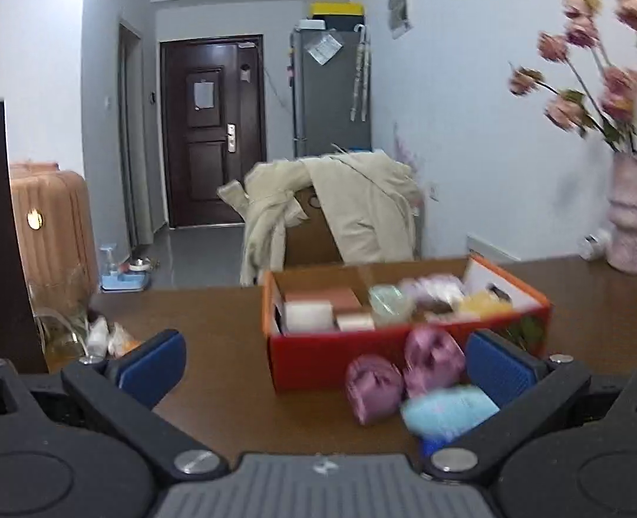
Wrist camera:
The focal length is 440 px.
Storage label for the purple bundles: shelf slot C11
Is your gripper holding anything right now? No, the space between the blue finger pads looks empty, with nothing clearly gripped.
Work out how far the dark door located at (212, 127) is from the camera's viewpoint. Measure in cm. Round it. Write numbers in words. Four hundred fifty-six centimetres
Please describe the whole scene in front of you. I am facing a brown table with an open red box full of small items, and some purple and light blue bundles lie in front of it. Behind the table, a beige garment is draped over a chair, with a dark door and a grey fridge further back. A suitcase stands on the left and a vase of pink flowers is on the right.
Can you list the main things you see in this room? I see a brown table, an open red box of items, purple and light blue bundles, a chair with a beige garment over it, a suitcase, a dark door, a grey fridge and a vase of pink flowers.
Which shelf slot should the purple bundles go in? Slot C11
